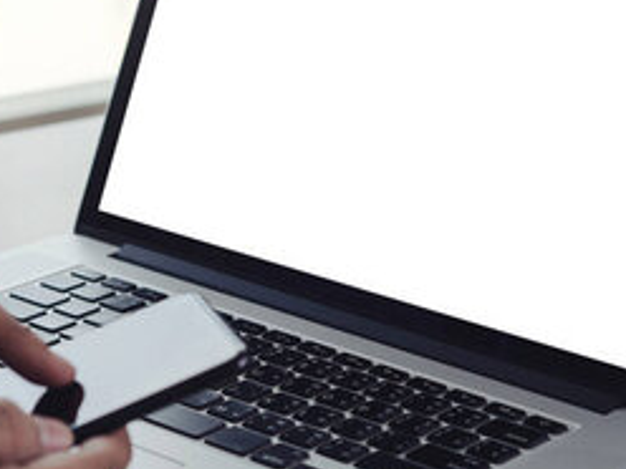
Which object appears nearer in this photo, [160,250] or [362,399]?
[362,399]

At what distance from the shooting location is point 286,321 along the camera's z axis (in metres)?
0.94

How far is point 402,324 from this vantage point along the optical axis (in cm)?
91

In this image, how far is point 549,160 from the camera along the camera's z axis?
2.87 feet

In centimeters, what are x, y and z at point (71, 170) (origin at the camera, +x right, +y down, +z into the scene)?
(-18, -5, 132)

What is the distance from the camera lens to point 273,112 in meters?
1.00

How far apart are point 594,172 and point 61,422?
303 millimetres

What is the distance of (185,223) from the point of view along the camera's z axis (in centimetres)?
102

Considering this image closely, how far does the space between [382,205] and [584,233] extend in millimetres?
128

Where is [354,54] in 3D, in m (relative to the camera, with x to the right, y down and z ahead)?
(0.02, -0.10, 0.97)

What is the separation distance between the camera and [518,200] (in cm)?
88

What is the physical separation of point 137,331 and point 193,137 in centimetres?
26

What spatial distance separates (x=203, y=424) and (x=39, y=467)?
0.62 ft

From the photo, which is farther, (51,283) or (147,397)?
(51,283)

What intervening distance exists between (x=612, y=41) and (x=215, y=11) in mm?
277

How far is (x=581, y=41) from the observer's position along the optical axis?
34.6 inches

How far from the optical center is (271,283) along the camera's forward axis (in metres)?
0.97

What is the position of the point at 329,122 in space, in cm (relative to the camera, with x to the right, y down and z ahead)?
(1, -6, 97)

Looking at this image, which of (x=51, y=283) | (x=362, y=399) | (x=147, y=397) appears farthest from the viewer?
(x=51, y=283)

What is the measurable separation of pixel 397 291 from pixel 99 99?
2.56 feet

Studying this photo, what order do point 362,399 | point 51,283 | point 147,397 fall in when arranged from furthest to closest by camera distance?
point 51,283 > point 362,399 > point 147,397

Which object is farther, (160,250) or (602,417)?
(160,250)

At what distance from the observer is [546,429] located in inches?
32.0
